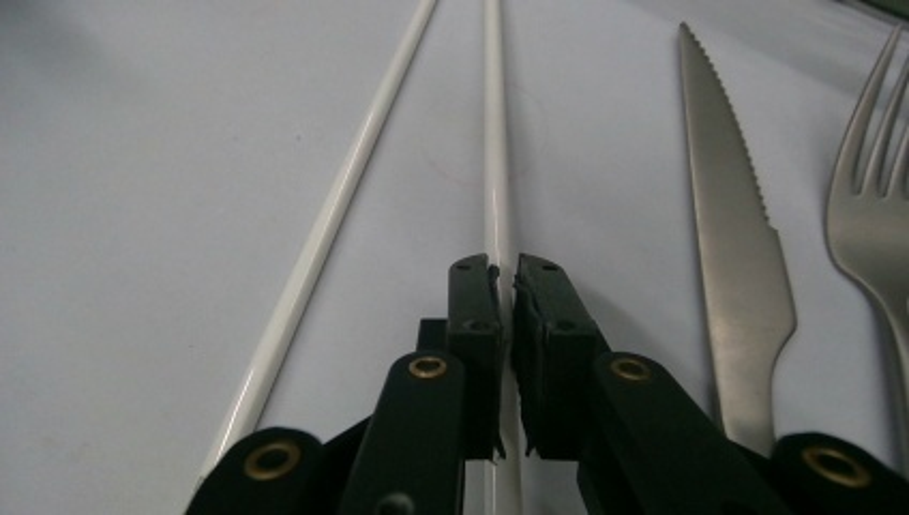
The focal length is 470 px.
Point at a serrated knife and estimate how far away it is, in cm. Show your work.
Location: (736, 234)
Endpoints: (700, 242), (777, 232)
Size in pixels = sqrt((777 - 700)^2 + (242 - 232)^2) = 78 px
Real size: about 1.9 cm
Distance = focal length * real size / size in pixels = 470 * 1.9 / 78 = 11.4 cm
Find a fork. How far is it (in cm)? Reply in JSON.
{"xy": [873, 202], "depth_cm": 12.1}
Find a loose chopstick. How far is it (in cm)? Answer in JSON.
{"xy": [344, 202], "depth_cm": 14.1}
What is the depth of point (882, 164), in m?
0.125
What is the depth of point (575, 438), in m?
0.073
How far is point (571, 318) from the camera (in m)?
0.074
